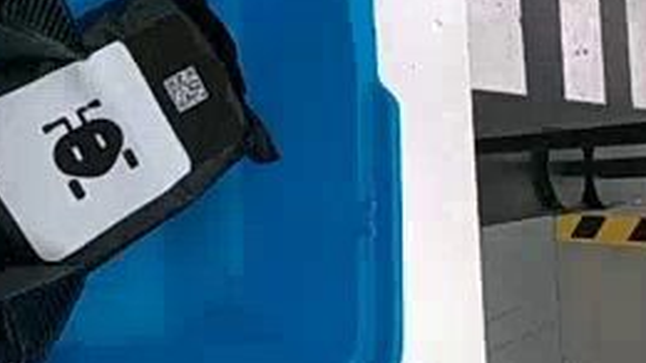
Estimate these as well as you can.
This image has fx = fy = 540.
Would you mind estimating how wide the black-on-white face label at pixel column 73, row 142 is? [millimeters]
Side to side, the width of the black-on-white face label at pixel column 73, row 142 is about 58 millimeters.
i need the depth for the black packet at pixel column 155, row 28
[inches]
Along the camera's viewing axis, the black packet at pixel column 155, row 28 is 7.5 inches out.
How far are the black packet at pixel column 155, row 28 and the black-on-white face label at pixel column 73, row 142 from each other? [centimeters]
A straight line from the black packet at pixel column 155, row 28 to the black-on-white face label at pixel column 73, row 142 would be 5.1 centimeters long.
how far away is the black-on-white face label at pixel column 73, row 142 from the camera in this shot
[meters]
From the lens, the black-on-white face label at pixel column 73, row 142 is about 0.171 meters away.
